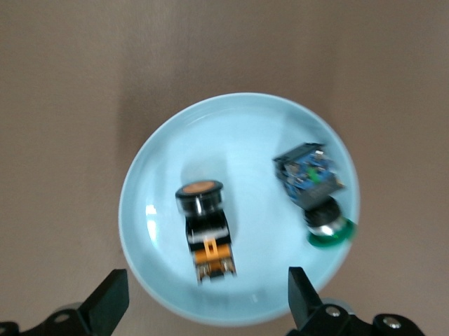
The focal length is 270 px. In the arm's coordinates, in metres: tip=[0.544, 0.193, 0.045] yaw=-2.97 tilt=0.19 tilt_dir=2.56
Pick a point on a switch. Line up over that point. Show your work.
Switch: at (204, 230)
Going straight down, the gripper lands at: (206, 252)
Error right in the picture ~ 0.000 m
Error up in the picture ~ 0.015 m
Picture right, in the arm's axes = (cos(yaw), sin(yaw)) = (cos(-2.97), sin(-2.97)) = (-0.985, -0.171)
Picture up, in the arm's axes = (-sin(yaw), cos(yaw)) = (0.171, -0.985)
Move = error right * picture right + error up * picture up = 0.000 * (-0.985, -0.171) + 0.015 * (0.171, -0.985) = (0.003, -0.015) m
Goal = tip + move = (0.544, 0.193) + (0.003, -0.015) = (0.547, 0.178) m
Distance to move = sqrt(0.003**2 + (-0.015)**2) = 0.015 m
Already lined up (within 0.02 m)? 0.015 < 0.02, so yes
